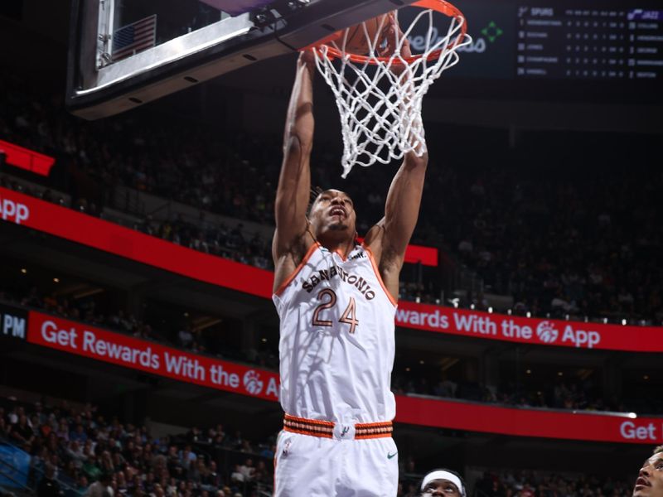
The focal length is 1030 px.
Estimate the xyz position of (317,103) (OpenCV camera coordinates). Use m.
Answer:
(-0.39, -4.09, 28.98)

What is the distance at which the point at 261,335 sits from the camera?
25.5 m

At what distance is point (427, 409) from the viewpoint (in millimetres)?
23141

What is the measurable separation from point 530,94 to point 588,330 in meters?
7.45

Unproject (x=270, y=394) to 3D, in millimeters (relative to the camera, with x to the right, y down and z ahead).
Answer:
(-1281, 3077, 21562)

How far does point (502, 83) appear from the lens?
91.6 feet

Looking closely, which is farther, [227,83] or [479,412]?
[227,83]

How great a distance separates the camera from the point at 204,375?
20.9m

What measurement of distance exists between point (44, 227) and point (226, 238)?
504cm

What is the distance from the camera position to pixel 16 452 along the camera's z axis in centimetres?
1357

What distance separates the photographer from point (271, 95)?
29422 mm

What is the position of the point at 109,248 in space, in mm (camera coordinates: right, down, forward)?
(-4295, -8, 19859)

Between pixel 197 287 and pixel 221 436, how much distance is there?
4384 millimetres

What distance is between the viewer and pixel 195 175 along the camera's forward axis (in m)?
25.2

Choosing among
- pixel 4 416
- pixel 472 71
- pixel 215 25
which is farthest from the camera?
pixel 472 71

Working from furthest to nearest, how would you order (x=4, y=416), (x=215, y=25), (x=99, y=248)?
(x=99, y=248)
(x=4, y=416)
(x=215, y=25)

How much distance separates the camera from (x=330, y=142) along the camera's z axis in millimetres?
29328

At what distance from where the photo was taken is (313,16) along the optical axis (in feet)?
14.8

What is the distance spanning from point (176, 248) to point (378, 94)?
52.3ft

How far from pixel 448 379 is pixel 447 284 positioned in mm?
2954

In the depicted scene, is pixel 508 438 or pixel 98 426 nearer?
pixel 98 426

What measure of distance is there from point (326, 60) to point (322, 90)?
2355 cm
